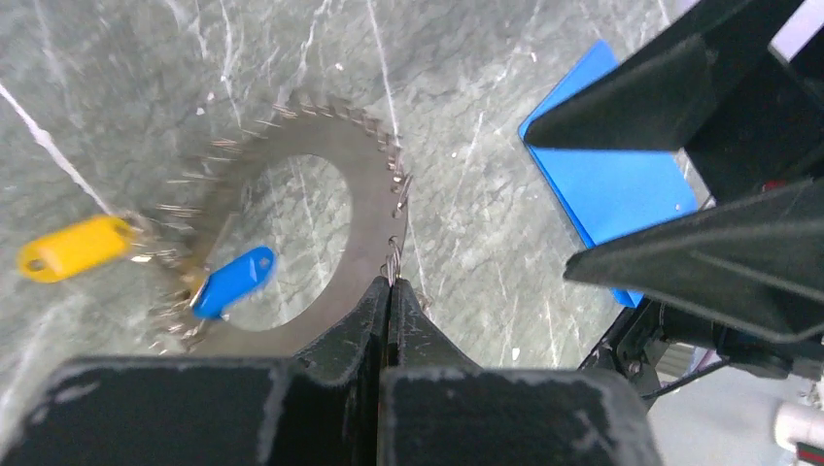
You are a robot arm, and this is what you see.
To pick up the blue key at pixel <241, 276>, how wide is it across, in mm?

approx. 20 millimetres

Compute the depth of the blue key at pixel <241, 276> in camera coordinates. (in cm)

approx. 23.5 centimetres

